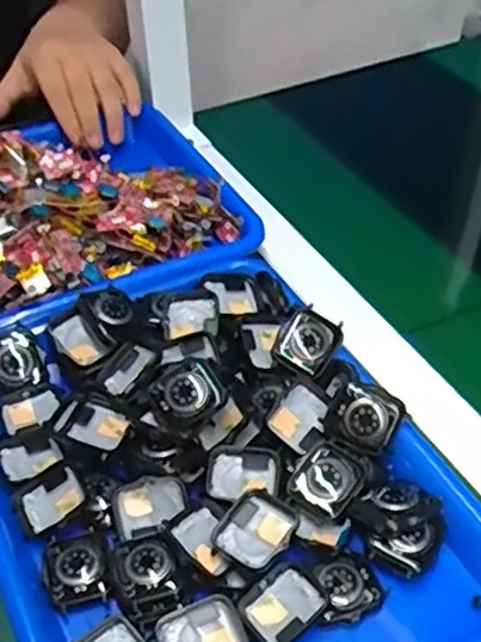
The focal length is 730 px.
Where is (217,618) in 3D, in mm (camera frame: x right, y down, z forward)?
(-12, 155, 359)

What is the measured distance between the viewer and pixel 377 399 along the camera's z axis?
42.0cm

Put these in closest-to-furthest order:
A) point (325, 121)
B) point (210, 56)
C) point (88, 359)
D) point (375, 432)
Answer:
1. point (375, 432)
2. point (88, 359)
3. point (325, 121)
4. point (210, 56)

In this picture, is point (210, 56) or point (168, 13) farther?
point (210, 56)

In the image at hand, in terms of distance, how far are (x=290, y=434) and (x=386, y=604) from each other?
116 mm

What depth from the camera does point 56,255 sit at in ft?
1.76

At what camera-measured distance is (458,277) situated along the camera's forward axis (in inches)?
41.83

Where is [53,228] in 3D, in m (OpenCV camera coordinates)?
(-0.135, -0.063, 0.545)

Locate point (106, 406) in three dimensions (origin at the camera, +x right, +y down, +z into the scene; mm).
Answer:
(-84, 55, 456)

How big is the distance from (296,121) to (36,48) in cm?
31.8

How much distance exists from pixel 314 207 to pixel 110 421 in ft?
2.03

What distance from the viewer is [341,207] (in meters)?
1.01

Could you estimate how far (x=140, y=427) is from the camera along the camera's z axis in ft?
1.43

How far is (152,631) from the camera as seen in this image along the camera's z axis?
0.35 meters

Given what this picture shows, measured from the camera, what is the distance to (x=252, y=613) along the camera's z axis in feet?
1.19

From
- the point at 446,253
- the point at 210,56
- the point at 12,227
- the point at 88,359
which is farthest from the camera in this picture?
the point at 210,56

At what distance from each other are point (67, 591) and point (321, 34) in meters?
1.31

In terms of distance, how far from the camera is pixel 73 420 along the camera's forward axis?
445mm

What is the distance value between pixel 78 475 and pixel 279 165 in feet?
2.00

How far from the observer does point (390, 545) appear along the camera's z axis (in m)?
0.38

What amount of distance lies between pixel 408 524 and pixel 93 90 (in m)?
0.49

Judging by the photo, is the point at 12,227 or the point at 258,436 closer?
the point at 258,436
